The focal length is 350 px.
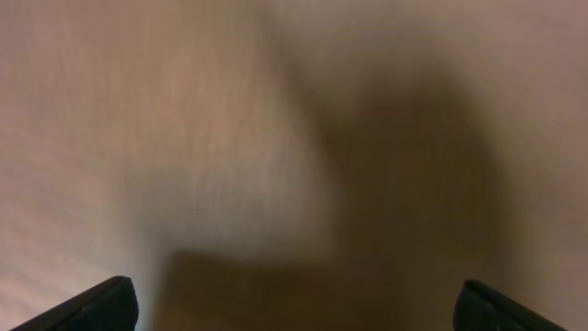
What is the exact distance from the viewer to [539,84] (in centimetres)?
13.9

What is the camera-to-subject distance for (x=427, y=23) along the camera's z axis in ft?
0.473

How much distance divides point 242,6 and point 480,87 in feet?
0.328

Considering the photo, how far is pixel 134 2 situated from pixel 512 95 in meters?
0.155

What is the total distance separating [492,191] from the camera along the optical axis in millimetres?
126

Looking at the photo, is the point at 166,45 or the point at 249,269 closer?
the point at 249,269

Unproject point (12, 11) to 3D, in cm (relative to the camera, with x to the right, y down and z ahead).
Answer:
(-11.0, -6.0, 13.5)

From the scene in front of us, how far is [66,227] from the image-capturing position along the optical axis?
11.5 centimetres

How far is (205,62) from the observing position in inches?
5.26

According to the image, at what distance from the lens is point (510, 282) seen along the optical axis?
117mm

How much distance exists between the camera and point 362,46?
13.9cm

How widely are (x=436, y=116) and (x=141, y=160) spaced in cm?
11.0

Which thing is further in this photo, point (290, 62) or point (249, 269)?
point (290, 62)

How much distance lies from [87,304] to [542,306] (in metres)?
0.137

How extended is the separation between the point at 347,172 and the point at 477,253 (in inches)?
2.08

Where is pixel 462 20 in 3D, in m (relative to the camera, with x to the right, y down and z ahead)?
(0.070, -0.060, 0.145)

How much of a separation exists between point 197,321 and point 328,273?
0.045 m

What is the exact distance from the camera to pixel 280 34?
0.455ft

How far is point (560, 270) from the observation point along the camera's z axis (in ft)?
0.392

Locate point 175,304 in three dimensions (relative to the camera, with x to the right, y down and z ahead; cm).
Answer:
(-3.8, 4.5, 11.0)
